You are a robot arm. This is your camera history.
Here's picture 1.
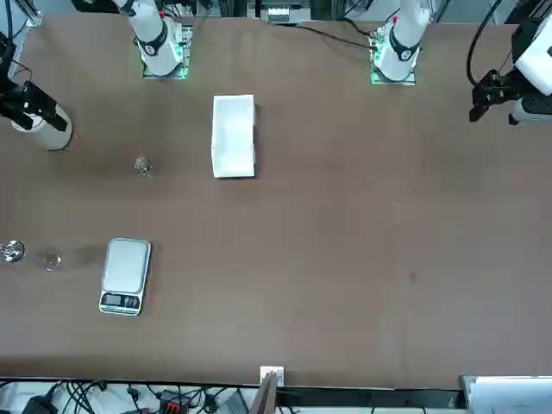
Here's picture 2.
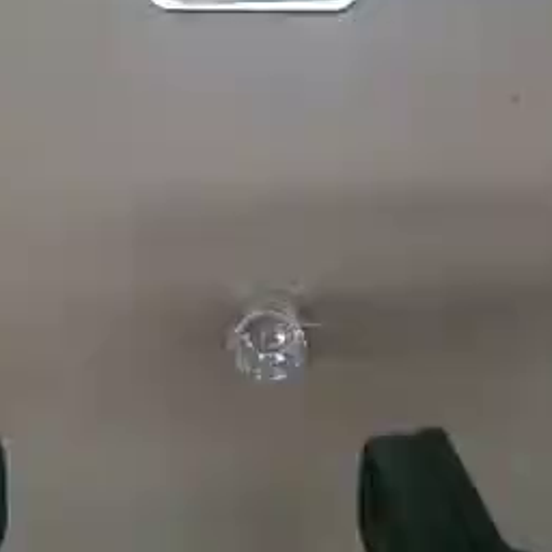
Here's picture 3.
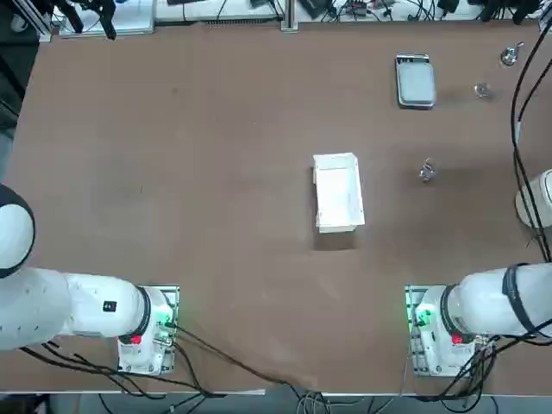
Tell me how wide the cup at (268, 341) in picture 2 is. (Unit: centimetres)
6.0
